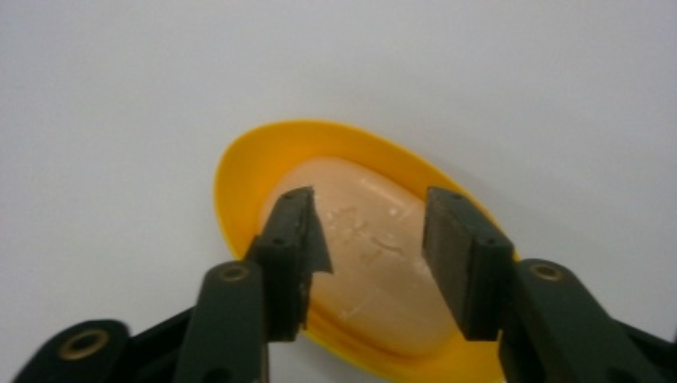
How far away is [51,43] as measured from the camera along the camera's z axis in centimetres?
23.1

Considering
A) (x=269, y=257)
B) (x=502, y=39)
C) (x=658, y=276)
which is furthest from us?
(x=502, y=39)

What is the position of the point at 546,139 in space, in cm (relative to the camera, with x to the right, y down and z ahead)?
(11.8, -2.9, 19.5)

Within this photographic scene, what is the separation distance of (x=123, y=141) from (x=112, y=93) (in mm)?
37

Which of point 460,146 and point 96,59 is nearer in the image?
point 460,146

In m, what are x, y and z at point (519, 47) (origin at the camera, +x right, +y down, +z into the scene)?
(0.114, -0.091, 0.217)

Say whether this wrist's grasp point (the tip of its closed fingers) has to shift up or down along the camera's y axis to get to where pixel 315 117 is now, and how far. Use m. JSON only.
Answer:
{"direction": "up", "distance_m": 0.050}

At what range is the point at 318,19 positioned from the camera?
229 mm

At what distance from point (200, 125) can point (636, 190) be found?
245 millimetres

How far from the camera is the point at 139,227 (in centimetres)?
18.5

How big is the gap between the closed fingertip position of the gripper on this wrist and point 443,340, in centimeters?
6.0

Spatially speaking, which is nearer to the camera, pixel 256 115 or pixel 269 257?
pixel 269 257

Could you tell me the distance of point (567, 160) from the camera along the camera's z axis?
19.1 centimetres

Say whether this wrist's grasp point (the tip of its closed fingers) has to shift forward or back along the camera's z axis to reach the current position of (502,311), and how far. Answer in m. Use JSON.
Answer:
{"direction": "back", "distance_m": 0.036}

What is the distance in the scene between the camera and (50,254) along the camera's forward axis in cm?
18.2

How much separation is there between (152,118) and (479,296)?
8.06 inches

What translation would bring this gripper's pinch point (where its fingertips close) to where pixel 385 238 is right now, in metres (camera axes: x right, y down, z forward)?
(0.012, 0.014, 0.036)

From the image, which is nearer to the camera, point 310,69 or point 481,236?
point 481,236

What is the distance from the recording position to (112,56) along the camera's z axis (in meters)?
0.225

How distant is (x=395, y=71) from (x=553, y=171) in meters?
0.107

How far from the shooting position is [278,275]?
0.247 feet

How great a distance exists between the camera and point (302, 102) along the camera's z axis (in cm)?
20.7

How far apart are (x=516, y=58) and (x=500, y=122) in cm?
4.8

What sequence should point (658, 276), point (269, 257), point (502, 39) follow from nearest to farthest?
point (269, 257)
point (658, 276)
point (502, 39)

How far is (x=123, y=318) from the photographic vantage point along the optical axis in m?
0.170

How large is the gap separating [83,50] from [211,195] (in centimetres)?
14.3

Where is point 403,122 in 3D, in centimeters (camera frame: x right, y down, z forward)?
(3.8, -4.0, 20.1)
